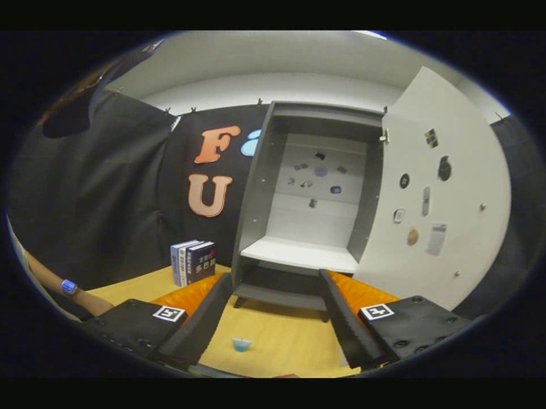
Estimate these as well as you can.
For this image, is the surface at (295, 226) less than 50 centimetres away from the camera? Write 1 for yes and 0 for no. 0
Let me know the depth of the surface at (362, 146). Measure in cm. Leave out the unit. 82.7
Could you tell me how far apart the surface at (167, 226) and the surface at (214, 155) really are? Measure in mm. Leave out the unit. 642
